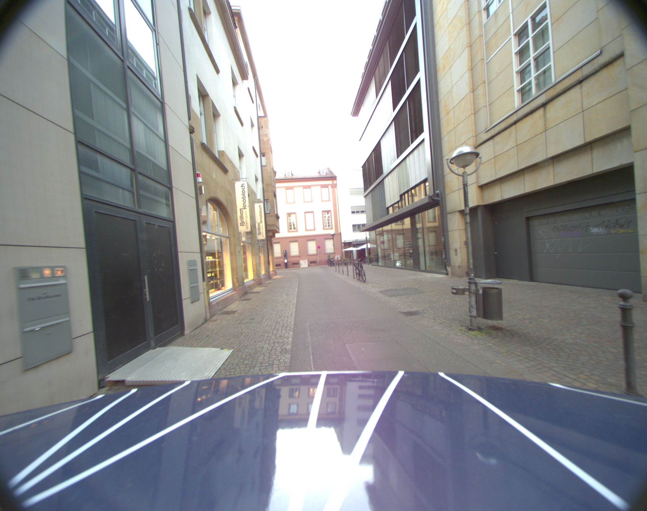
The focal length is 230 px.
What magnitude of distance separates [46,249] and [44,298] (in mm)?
506

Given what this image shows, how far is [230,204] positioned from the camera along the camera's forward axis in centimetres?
934

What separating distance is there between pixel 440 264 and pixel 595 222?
26.7 feet

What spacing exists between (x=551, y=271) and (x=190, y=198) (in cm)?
1102

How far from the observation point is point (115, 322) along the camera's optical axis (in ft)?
10.4

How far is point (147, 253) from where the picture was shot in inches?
156

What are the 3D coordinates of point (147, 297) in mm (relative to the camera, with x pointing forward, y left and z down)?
(3856, 3004, 671)

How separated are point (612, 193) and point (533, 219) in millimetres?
2082

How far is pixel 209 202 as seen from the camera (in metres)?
7.18

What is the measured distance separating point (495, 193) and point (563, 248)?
2.84 meters

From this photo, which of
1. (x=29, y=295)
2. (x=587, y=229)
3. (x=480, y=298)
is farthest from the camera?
(x=587, y=229)

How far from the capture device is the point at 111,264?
10.5ft

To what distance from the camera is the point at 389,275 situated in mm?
14802

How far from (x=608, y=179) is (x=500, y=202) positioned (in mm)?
2767

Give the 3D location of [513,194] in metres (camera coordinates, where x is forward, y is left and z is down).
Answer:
(7.89, -6.56, -2.19)

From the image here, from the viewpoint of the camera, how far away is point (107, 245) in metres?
3.15

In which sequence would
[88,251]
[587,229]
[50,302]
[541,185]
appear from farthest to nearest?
[541,185]
[587,229]
[88,251]
[50,302]

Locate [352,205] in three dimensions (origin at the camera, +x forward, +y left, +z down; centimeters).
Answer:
(3567, -433, -826)

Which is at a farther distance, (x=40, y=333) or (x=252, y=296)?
(x=252, y=296)

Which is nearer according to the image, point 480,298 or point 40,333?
point 40,333

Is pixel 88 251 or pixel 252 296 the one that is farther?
pixel 252 296

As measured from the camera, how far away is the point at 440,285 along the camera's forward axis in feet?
32.5

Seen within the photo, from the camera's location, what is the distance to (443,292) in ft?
28.1
